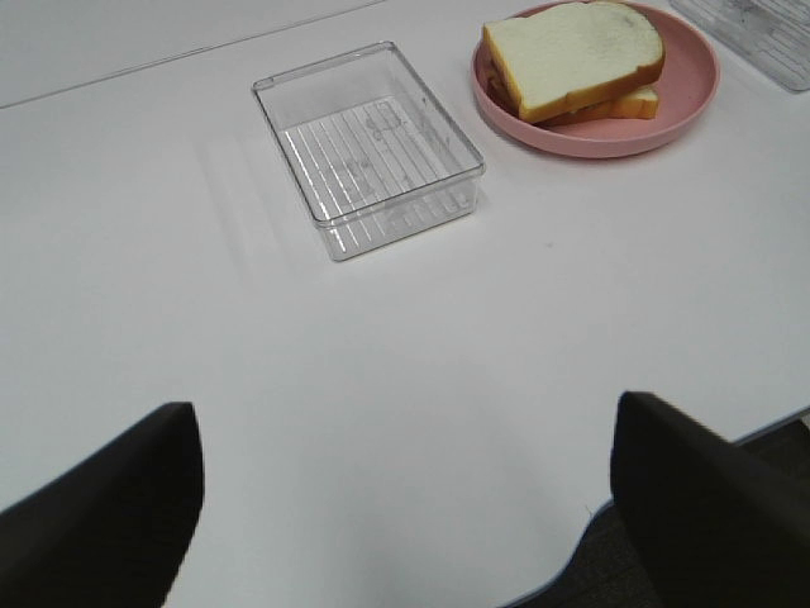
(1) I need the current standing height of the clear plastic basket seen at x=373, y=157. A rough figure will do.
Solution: Around 5 centimeters.
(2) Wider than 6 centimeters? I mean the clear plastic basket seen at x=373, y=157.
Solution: Yes.
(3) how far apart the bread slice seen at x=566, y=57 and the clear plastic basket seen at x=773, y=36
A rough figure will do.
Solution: Around 19 centimeters.
